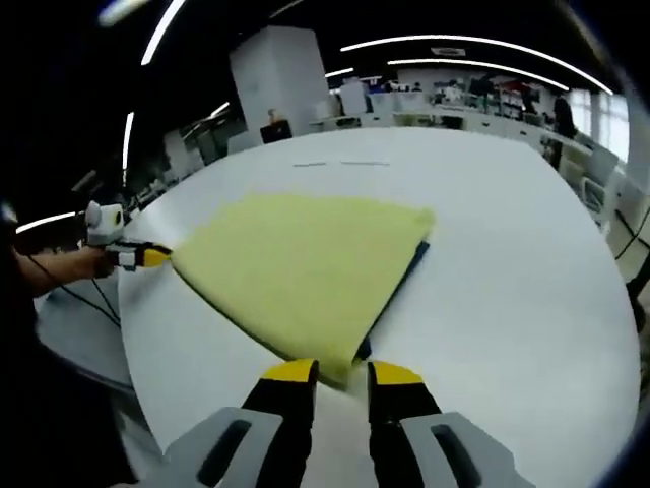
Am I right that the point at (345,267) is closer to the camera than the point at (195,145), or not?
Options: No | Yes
Yes
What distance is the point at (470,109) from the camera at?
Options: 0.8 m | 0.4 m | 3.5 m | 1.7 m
3.5 m
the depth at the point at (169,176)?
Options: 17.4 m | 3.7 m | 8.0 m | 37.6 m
3.7 m
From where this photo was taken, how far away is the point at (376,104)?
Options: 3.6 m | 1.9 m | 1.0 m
1.9 m
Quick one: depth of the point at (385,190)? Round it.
0.3 m
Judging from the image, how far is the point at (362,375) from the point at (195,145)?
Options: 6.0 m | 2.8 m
6.0 m
